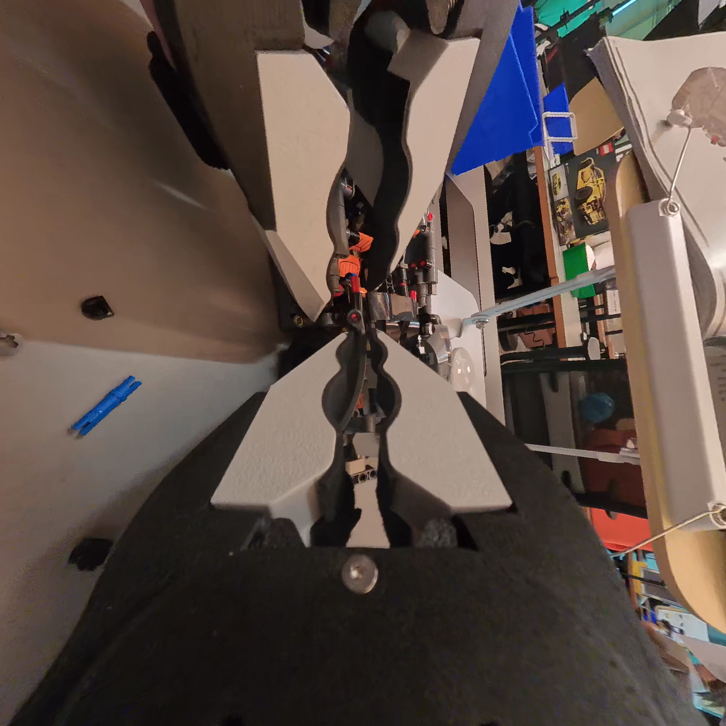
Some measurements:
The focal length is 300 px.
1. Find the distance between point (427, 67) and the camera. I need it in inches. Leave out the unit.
3.5
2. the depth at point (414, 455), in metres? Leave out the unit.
0.074
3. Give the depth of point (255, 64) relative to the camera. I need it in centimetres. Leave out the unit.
6.4
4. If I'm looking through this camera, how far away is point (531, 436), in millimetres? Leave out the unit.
1079
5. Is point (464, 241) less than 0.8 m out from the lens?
yep
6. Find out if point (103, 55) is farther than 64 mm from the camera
yep
